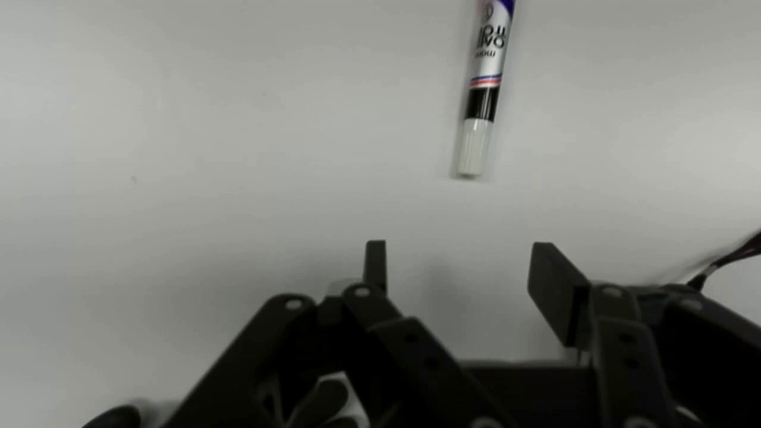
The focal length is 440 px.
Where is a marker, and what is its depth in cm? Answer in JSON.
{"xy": [484, 82], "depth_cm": 22.1}
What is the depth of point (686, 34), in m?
0.234
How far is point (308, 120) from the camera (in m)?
0.222
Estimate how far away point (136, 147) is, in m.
0.216
